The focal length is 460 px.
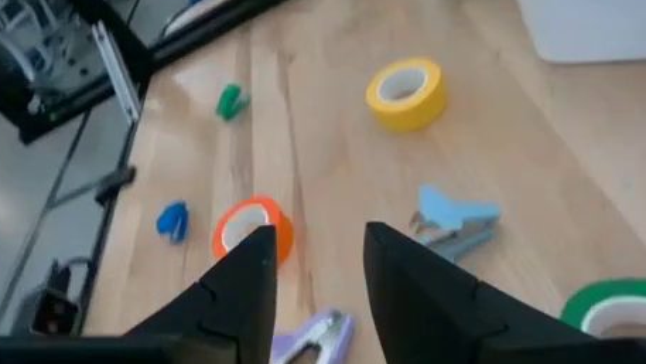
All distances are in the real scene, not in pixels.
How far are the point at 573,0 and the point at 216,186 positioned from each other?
32.5cm

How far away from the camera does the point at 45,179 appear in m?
2.660

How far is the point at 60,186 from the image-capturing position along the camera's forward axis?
98.78 inches

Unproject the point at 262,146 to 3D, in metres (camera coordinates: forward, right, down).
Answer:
(0.455, -0.062, -0.036)

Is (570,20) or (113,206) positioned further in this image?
(113,206)

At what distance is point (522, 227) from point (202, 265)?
24.9 cm

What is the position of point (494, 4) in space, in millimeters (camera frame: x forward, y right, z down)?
(429, 156, -163)

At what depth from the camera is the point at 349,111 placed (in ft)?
1.403

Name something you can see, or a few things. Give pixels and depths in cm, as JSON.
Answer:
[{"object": "green roll", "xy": [633, 309], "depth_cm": 22.0}, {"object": "lilac remover", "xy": [335, 342], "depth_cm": 27.9}]

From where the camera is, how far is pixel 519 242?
0.285m

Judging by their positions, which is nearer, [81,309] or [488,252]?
[488,252]

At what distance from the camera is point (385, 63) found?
1.473 feet

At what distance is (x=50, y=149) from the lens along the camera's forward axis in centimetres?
290.6

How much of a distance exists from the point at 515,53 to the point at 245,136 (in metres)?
0.263

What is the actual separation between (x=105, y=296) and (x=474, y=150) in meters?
0.350

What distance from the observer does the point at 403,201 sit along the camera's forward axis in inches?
13.36

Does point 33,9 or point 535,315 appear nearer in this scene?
point 535,315

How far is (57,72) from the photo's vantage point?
129.75 inches
